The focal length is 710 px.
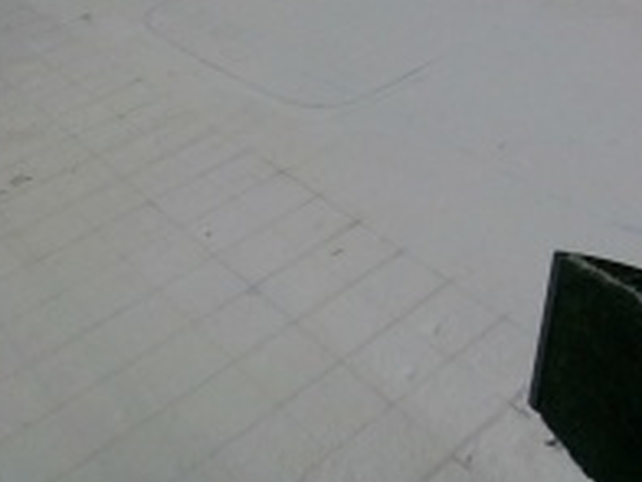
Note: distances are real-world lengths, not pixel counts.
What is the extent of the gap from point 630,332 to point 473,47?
273mm

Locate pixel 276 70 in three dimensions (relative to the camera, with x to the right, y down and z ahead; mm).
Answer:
(-21, -77, 327)

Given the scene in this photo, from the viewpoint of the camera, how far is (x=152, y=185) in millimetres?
263

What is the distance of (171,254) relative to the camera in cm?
23.7

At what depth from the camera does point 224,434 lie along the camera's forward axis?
187mm

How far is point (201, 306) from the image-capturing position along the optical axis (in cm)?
22.0

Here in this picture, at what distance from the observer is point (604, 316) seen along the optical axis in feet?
0.311

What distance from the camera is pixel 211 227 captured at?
247mm

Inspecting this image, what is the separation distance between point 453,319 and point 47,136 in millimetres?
179

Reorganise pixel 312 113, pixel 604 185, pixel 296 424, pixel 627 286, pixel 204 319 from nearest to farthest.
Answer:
pixel 627 286 < pixel 296 424 < pixel 204 319 < pixel 604 185 < pixel 312 113

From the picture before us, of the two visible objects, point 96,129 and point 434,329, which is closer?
point 434,329

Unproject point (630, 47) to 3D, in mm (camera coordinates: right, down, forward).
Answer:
(131, -83, 343)

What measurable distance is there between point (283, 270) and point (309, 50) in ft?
0.478

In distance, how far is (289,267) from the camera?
0.769 feet

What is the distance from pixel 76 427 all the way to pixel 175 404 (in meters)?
0.028

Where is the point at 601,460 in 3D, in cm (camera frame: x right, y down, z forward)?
(3.4, 2.8, 9.6)

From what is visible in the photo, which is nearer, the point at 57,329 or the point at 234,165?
the point at 57,329

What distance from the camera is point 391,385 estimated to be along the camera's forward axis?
202mm

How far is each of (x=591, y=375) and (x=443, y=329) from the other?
0.122 m

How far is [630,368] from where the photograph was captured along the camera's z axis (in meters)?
0.091

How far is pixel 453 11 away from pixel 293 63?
3.55 inches

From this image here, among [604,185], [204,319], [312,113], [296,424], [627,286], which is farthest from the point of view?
[312,113]

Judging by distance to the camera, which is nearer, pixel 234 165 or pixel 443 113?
pixel 234 165
